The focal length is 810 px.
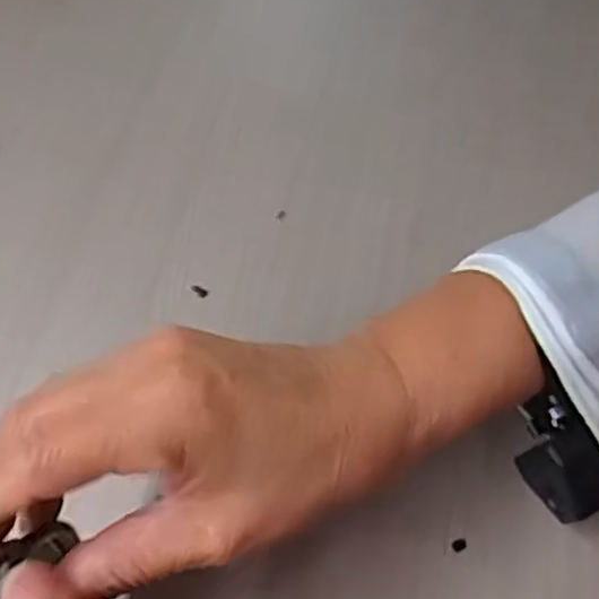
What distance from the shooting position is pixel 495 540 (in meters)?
0.329

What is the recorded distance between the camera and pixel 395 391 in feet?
0.891

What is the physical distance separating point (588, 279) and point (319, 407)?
0.362 feet

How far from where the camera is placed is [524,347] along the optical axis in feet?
0.961

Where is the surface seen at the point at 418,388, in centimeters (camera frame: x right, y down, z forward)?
(4.0, 2.8, 27.5)

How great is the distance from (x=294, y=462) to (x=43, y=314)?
0.229m

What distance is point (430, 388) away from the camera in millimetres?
276

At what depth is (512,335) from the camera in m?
0.290

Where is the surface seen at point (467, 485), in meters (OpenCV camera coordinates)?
(0.067, 0.073, 0.336)

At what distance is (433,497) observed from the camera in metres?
0.335

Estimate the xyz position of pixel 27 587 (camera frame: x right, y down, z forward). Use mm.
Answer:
(-76, 79, 238)

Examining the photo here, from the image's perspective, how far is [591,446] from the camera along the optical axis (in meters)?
0.309

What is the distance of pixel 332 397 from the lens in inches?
10.29

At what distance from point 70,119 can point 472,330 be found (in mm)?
296

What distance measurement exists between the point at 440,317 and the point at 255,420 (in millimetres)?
86

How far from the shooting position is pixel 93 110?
0.472m
